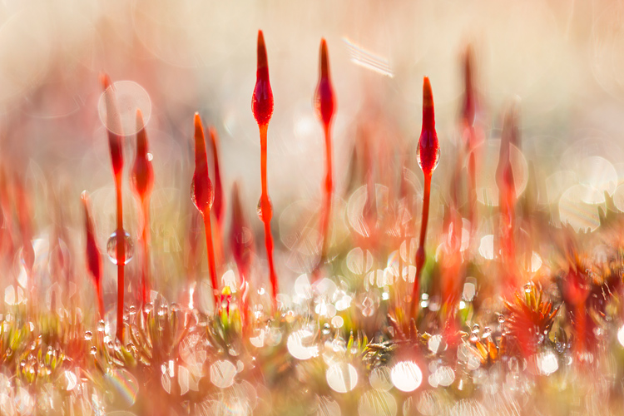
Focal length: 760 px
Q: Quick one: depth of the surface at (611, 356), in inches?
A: Maybe 1.4 in.
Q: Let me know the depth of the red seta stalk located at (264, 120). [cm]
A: Somewhere near 4.1 cm.
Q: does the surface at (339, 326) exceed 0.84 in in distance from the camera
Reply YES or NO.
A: YES.
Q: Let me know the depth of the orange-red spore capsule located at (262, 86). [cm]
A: Looks like 4.1 cm.
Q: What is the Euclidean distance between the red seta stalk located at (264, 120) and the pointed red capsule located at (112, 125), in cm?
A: roughly 0.8 cm
